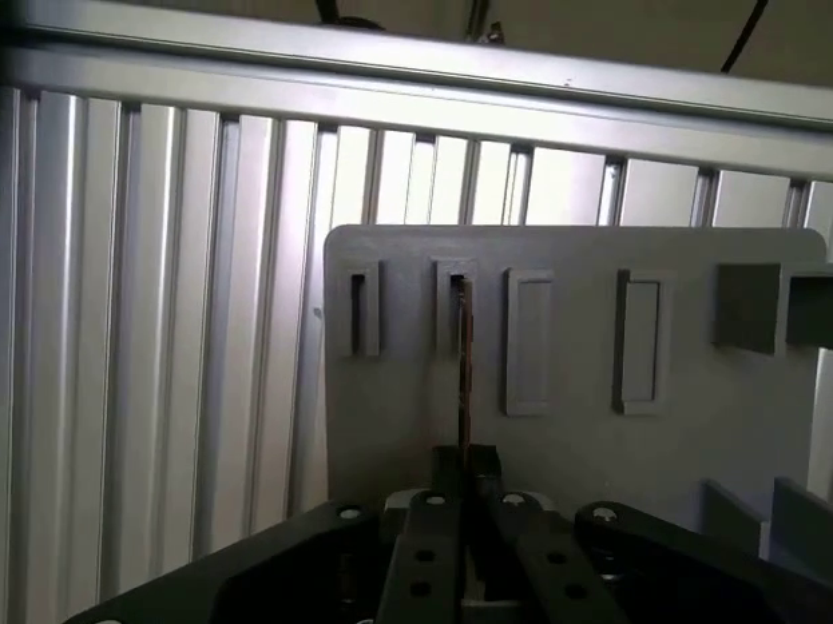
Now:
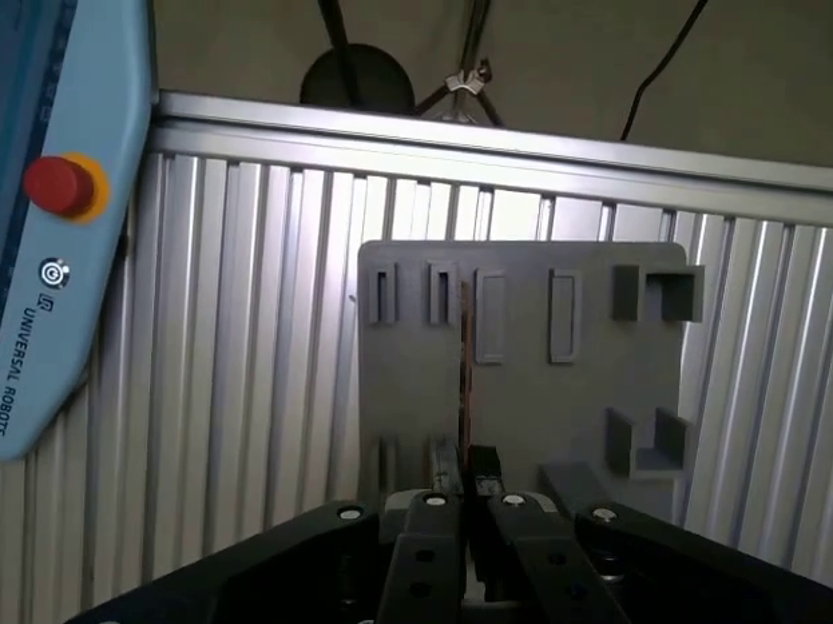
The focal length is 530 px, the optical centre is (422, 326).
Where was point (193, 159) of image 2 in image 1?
[69, 98]
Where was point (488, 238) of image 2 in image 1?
[524, 221]
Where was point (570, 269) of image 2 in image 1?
[653, 270]
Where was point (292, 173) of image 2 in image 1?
[223, 120]
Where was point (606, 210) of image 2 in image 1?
[703, 179]
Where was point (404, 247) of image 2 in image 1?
[395, 235]
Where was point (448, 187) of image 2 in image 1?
[463, 143]
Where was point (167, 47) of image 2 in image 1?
hidden
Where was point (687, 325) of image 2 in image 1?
[821, 353]
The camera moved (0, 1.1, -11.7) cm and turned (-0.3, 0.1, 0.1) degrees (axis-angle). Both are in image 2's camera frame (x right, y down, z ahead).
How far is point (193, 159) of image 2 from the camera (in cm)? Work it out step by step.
Match in image 1: (69, 98)
Lens distortion: small
With the camera's turn undone = (69, 98) rotated by (0.3, -0.1, -0.1) degrees = (66, 95)
Shift in x = 66 - 193 = -127 px
Pixels from centre = 66 - 422 = -356 px
Depth = (focal length × move right - pixels from centre × move ahead) / shift = (530 × 0 - (-356) × (-11.7)) / (-127) = (0 - 4165.2) / (-127) = -4165.2 / (-127) = 32.8 cm
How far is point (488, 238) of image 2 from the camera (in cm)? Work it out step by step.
Match in image 1: (524, 221)
Lens distortion: small
With the camera's turn undone = (524, 221) rotated by (0.3, -0.1, -0.1) degrees = (523, 218)
Shift in x = 523 - 488 = 35 px
Pixels from centre = 523 - 422 = 101 px
Depth = (focal length × move right - pixels from centre × move ahead) / shift = (530 × 0 - 101 × (-11.7)) / 35 = (0 - (-1181.7)) / 35 = 1181.7 / 35 = 33.8 cm
